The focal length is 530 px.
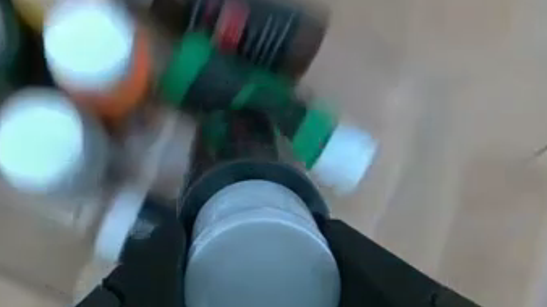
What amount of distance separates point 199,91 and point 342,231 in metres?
0.135

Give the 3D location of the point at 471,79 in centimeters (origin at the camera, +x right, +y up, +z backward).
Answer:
(10.2, 3.9, -28.8)

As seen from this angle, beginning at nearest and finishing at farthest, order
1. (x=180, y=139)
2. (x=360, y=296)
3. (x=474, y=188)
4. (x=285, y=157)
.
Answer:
1. (x=360, y=296)
2. (x=285, y=157)
3. (x=180, y=139)
4. (x=474, y=188)

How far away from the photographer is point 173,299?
72mm

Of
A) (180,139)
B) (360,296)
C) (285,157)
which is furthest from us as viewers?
(180,139)

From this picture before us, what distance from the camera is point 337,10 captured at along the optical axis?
278 mm

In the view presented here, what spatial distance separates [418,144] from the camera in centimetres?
27.9

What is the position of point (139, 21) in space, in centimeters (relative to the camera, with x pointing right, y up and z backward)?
(-6.3, 6.2, -24.0)

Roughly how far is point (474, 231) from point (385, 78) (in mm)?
90

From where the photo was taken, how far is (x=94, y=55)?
154 millimetres

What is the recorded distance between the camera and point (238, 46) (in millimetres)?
232

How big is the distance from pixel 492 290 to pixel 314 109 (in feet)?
0.456

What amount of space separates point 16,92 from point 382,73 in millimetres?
179

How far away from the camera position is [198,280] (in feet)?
0.272

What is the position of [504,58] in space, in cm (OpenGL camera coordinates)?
(12.0, 5.0, -29.2)

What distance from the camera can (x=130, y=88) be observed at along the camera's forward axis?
170 mm

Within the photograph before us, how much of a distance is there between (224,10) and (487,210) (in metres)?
0.168

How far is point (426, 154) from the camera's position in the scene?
279 mm

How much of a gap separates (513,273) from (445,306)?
0.234 meters

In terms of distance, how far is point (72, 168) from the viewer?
0.493 ft

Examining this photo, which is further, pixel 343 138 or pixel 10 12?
pixel 343 138

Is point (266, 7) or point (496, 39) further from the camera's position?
point (496, 39)

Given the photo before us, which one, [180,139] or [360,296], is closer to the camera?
[360,296]
